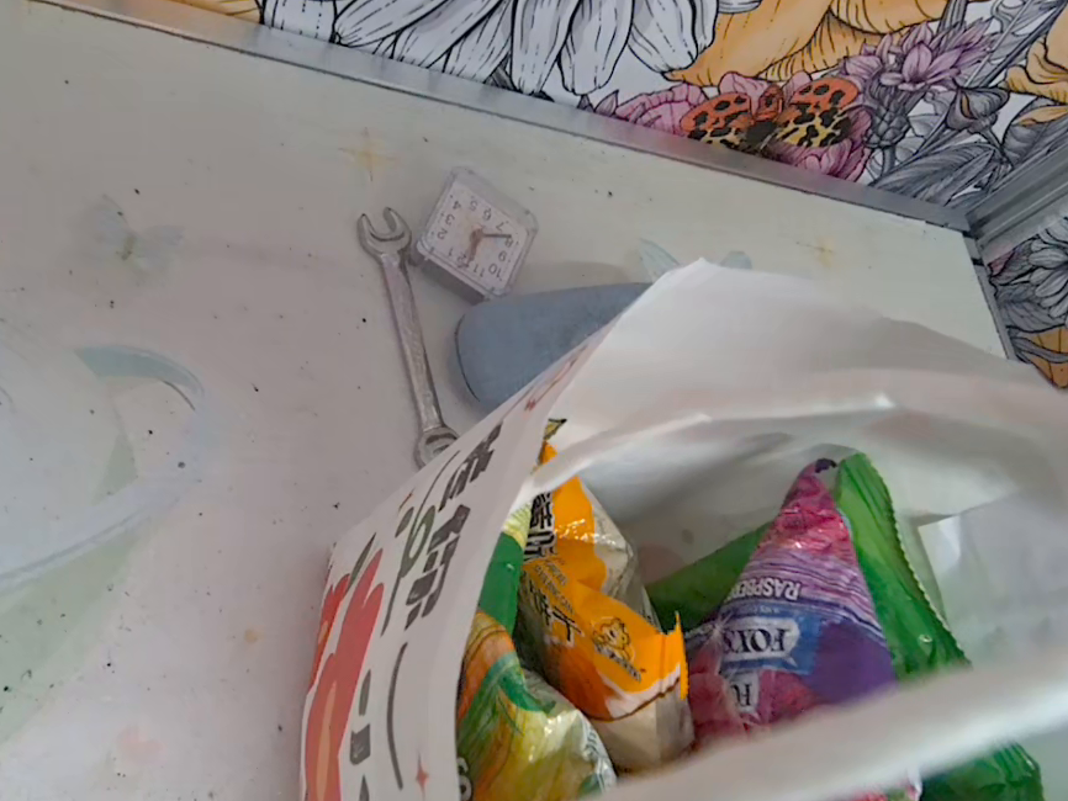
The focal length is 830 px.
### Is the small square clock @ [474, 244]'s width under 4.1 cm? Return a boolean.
false

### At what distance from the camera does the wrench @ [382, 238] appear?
approximately 46.4 cm

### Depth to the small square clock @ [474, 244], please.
approximately 47.0 cm

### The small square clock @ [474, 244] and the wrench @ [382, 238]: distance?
approximately 5.1 cm

